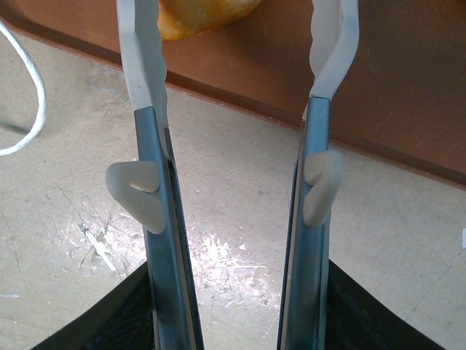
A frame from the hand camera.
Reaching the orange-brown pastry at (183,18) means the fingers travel 3 centimeters left, 8 centimeters up and 9 centimeters forward.
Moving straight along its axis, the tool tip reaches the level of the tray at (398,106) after 10 centimeters.
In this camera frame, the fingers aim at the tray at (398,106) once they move up.
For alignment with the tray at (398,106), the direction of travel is right.
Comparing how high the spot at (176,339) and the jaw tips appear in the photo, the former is lower.
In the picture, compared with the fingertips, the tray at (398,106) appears higher.
